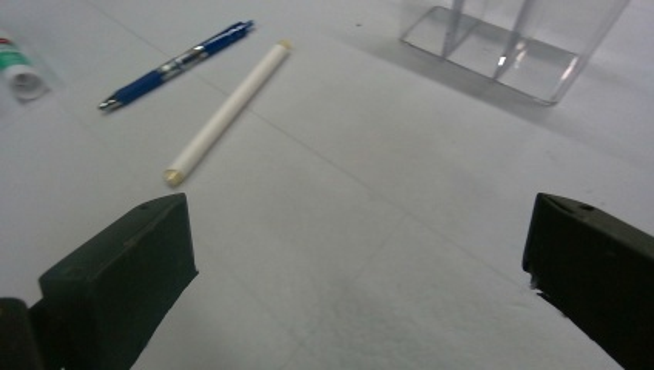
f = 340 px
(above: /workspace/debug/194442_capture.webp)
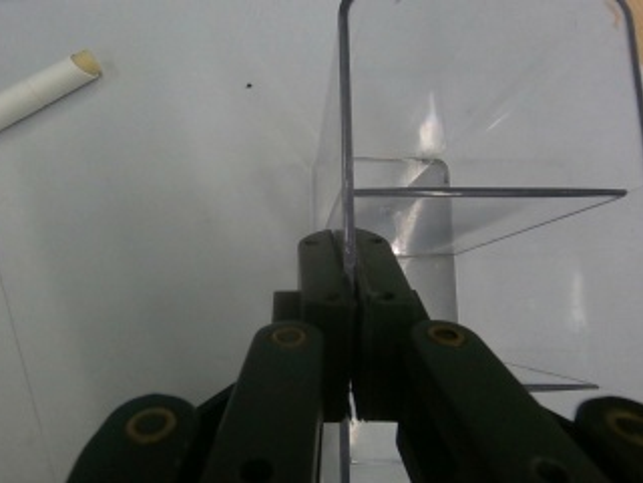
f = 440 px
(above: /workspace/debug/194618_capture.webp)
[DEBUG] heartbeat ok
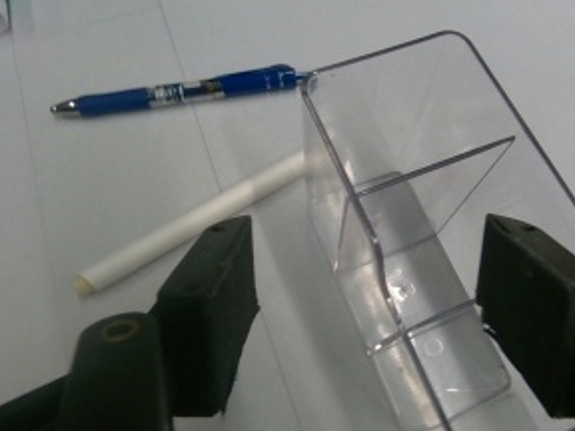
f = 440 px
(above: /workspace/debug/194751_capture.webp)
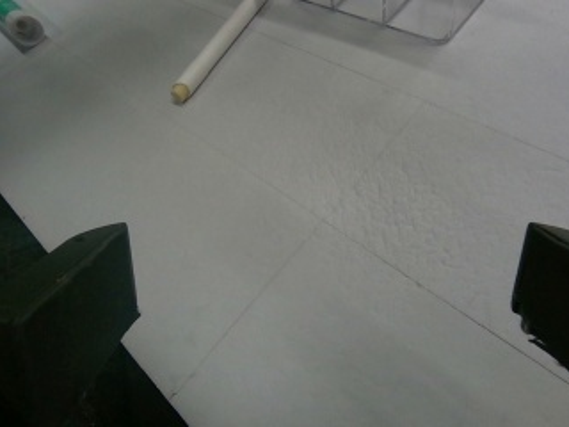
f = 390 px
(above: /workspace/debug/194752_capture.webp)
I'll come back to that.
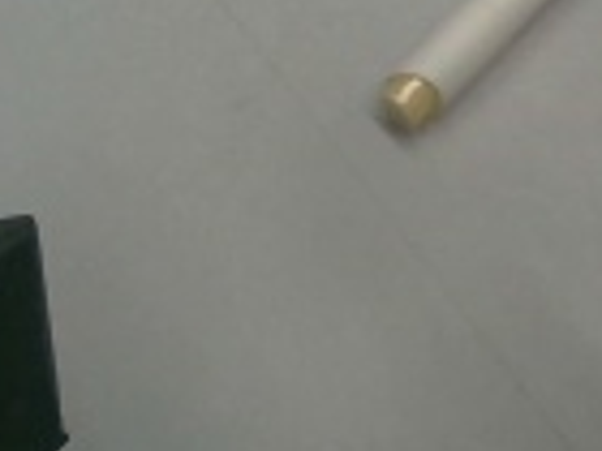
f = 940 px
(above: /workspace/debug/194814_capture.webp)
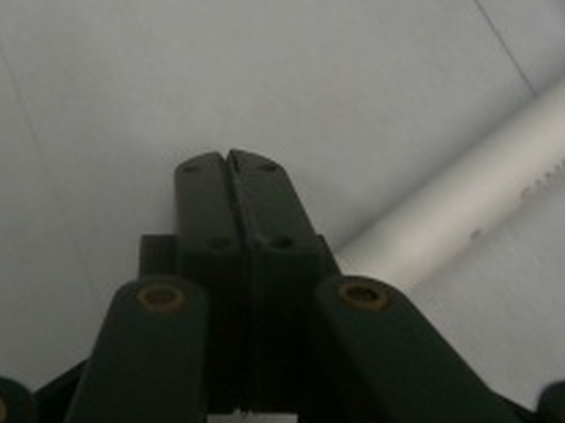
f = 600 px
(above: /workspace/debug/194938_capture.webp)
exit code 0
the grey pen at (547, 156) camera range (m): 0.120
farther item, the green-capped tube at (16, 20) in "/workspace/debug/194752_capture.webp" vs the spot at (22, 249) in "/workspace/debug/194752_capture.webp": green-capped tube at (16, 20) in "/workspace/debug/194752_capture.webp"
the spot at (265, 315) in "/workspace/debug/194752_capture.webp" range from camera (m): 0.179
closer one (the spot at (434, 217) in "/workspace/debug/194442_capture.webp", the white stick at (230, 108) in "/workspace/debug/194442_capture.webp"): spot at (434, 217) in "/workspace/debug/194442_capture.webp"
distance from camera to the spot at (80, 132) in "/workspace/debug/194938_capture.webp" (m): 0.113
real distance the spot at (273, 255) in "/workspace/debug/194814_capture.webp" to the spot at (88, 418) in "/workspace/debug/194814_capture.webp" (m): 0.046
